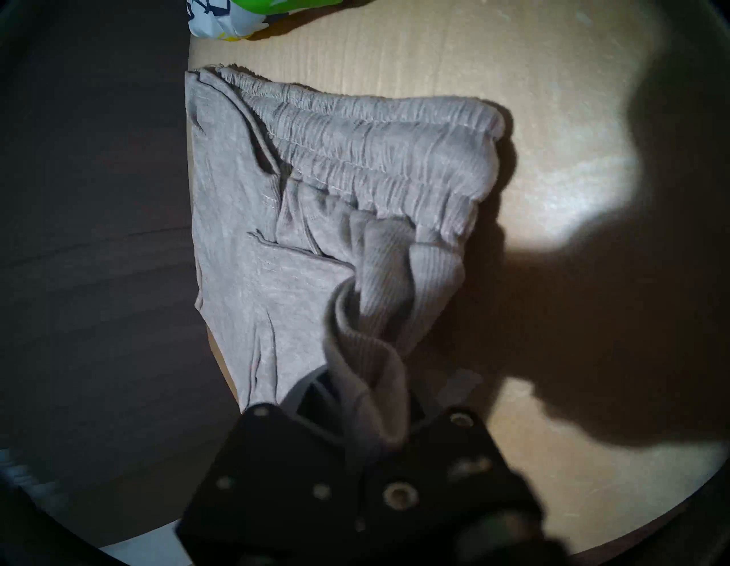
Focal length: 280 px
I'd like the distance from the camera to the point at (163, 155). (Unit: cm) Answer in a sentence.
From the viewpoint of this photo, the point at (163, 155) is 76.6 centimeters away.
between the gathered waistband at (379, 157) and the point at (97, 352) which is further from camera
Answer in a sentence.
Given the gathered waistband at (379, 157) and the point at (97, 352), the farther one from the lens is the point at (97, 352).
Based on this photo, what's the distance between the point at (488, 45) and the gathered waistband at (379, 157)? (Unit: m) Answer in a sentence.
Taking depth into account, the point at (488, 45) and the gathered waistband at (379, 157) are 0.056 meters apart.
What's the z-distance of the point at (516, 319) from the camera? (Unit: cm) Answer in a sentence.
The distance from the camera to the point at (516, 319) is 9.8 centimeters.
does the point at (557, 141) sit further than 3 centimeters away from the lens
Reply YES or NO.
YES
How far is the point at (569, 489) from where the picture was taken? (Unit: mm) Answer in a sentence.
Looking through the camera, the point at (569, 489) is about 93 millimeters away.
